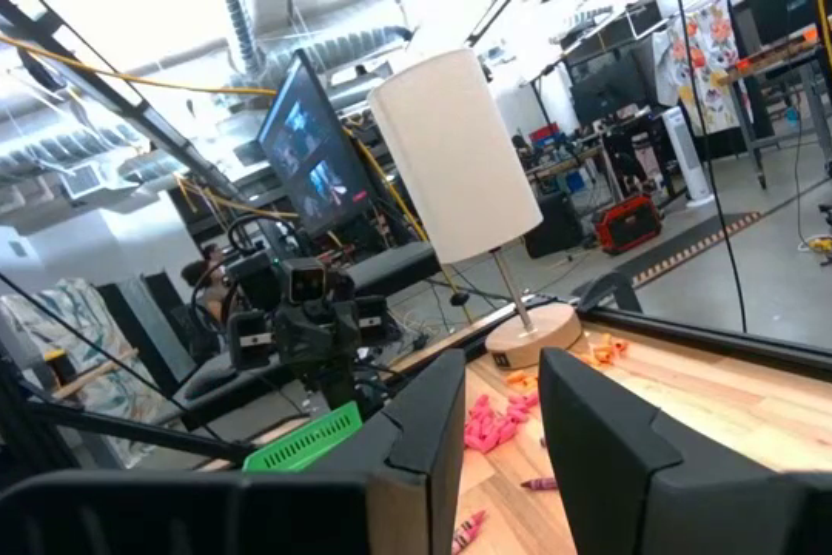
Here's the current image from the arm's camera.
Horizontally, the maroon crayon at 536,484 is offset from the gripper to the right.
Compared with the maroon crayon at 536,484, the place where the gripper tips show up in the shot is higher.
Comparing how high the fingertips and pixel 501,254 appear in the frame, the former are lower.
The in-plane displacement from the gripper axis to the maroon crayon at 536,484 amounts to 0.054 meters right and 0.260 meters down.
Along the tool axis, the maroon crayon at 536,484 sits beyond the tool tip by 0.244 meters.
